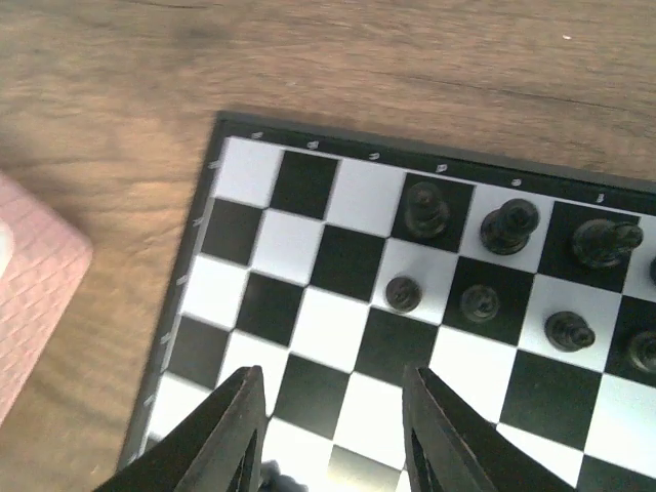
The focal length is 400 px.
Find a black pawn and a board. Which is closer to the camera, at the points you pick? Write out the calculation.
Black pawn: pixel (568, 332), depth ~ 14.8 cm
Board: pixel (297, 240), depth ~ 19.5 cm
Comparison: 14.8 < 19.5
Closer to the camera: black pawn
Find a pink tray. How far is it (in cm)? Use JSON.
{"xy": [44, 271], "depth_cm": 22.3}
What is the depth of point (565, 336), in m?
0.150
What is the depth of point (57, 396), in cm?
24.5
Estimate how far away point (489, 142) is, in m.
0.192
